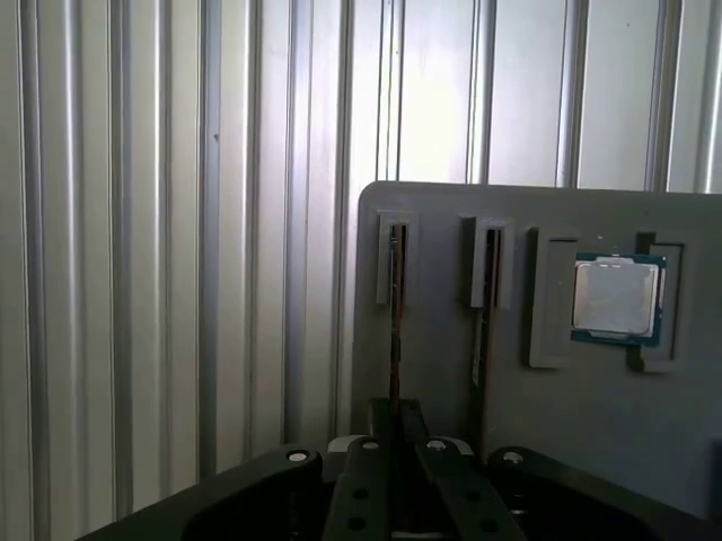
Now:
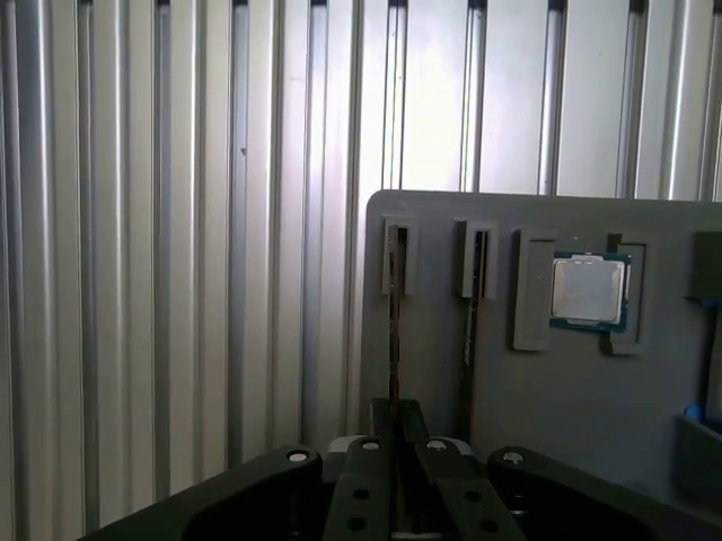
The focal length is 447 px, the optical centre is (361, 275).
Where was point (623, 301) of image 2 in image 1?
[656, 311]
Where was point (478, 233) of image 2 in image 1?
[490, 232]
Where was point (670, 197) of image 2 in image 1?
[708, 190]
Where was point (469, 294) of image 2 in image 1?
[479, 304]
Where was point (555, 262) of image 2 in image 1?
[577, 265]
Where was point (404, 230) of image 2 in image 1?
[403, 228]
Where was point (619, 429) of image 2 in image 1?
[650, 459]
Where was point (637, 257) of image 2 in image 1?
[673, 260]
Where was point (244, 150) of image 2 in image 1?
[217, 136]
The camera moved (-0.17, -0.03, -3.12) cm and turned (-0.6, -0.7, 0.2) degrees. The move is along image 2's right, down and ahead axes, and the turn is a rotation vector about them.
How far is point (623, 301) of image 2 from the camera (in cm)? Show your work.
Same point in image 1: (656, 311)
Lens distortion: small
Corrected for the turn = (656, 311) rotated by (0.6, 0.7, -0.2) degrees = (664, 306)
Disparity in x = 664 - 623 = 41 px
Pixels from centre = 664 - 361 = 303 px
Depth = (focal length * move right - pixels from centre * move ahead) / disparity = (447 * (-0.17) - 303 * (-3.12)) / 41 = (-75.99 - (-945.36)) / 41 = 869.37 / 41 = 21.2 cm
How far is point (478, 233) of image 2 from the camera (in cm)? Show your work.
Same point in image 1: (490, 232)
Lens distortion: small
Corrected for the turn = (490, 232) rotated by (0.6, 0.7, -0.2) degrees = (496, 227)
Disparity in x = 496 - 478 = 18 px
Pixels from centre = 496 - 361 = 135 px
Depth = (focal length * move right - pixels from centre * move ahead) / disparity = (447 * (-0.17) - 135 * (-3.12)) / 18 = (-75.99 - (-421.2)) / 18 = 345.21 / 18 = 19.2 cm
